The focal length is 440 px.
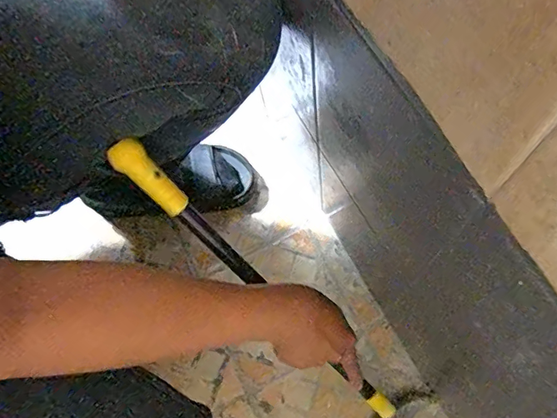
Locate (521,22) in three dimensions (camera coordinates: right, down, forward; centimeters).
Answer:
(8.4, -6.4, 14.4)

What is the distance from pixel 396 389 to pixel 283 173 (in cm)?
40.1

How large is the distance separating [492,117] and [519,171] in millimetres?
27

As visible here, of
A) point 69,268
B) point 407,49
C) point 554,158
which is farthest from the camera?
point 69,268

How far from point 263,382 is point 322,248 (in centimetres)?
23.3

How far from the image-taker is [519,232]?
0.677 ft

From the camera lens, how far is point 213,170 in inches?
29.29

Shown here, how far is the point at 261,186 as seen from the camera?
2.529ft

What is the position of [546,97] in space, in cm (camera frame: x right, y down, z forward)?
(9.7, -4.0, 15.0)

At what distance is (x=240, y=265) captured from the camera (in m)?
0.479

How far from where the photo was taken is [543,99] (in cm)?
15.1

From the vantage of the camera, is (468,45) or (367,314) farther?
(367,314)

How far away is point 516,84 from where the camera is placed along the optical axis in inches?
6.28

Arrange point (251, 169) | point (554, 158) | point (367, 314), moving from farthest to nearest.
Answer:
point (251, 169) → point (367, 314) → point (554, 158)

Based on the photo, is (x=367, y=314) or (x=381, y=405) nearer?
(x=381, y=405)

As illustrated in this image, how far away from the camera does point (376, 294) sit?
69.0cm

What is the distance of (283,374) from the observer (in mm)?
676

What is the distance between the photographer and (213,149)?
30.53 inches

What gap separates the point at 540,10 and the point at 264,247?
2.072 feet

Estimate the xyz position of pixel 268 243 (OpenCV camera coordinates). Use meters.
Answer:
(-0.014, 0.059, 0.745)

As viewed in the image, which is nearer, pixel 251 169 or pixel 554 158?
pixel 554 158

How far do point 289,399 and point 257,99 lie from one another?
50.1 cm

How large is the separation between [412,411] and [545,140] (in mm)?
580
